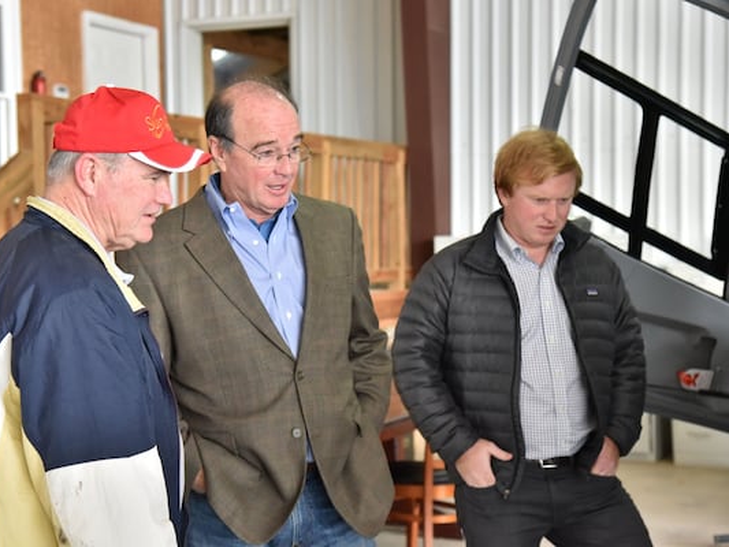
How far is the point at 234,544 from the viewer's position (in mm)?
2274

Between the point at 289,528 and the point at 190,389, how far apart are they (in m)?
0.35

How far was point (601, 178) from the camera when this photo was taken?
803 cm

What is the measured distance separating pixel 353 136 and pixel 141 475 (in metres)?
7.75

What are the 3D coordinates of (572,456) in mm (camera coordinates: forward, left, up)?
(2576, -477, -419)

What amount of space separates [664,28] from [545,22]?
846 mm

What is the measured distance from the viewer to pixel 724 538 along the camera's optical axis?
5501mm

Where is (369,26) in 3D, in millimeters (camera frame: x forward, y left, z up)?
(9103, -44, 2008)

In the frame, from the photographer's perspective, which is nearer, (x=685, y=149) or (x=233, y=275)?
(x=233, y=275)

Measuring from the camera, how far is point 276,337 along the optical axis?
89.7 inches

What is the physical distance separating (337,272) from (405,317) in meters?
0.30

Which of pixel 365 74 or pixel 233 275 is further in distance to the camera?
pixel 365 74

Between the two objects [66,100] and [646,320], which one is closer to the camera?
[646,320]

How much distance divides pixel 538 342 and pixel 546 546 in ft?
9.70

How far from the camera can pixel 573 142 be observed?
815 centimetres

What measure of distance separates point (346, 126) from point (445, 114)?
3.84ft

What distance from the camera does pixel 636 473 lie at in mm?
7373

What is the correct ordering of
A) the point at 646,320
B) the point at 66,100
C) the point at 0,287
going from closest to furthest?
the point at 0,287, the point at 646,320, the point at 66,100

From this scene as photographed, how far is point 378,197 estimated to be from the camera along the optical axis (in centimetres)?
830

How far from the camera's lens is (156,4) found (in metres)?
9.54

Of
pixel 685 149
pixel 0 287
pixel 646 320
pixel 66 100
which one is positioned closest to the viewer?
pixel 0 287

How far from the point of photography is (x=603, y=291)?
2.65 meters

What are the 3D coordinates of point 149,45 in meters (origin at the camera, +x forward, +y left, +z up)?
(9.42, 1.81, 1.92)
